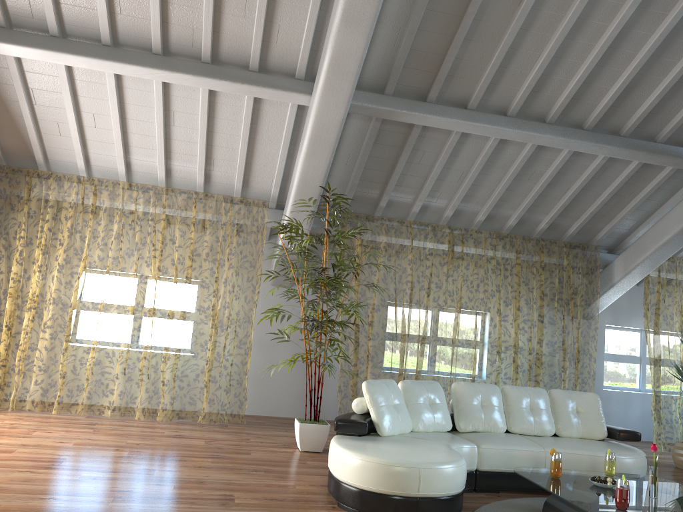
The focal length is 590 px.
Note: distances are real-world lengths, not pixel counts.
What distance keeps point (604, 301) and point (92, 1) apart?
23.1ft

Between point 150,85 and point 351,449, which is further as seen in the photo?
point 150,85

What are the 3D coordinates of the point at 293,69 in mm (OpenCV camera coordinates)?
(-442, -1735, 5485)

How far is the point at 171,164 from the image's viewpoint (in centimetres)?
657

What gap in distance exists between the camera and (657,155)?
6.12 meters

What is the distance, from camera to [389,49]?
5305 mm

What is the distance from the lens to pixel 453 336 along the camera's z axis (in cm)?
2066

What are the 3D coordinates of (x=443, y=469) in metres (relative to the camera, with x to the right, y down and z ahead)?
(0.64, 1.35, 3.74)

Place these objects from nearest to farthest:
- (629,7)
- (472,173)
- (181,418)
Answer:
(629,7) < (472,173) < (181,418)

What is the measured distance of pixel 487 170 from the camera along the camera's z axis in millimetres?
6678

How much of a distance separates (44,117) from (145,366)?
8361mm

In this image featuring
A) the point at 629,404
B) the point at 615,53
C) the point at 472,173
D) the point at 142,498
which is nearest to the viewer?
the point at 142,498

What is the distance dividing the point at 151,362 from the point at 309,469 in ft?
30.9

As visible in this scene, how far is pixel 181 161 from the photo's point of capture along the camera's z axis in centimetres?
652

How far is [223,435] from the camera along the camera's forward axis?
5.96 metres

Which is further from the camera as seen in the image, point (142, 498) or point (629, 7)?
point (629, 7)

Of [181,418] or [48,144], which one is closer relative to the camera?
[48,144]

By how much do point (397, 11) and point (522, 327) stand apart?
8891 millimetres

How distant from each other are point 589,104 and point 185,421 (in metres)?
5.40

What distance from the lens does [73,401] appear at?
1358 cm

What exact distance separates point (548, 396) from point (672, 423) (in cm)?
927

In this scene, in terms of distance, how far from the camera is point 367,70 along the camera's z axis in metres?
5.50

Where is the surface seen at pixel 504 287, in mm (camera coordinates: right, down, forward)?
(3465, 659, 12569)
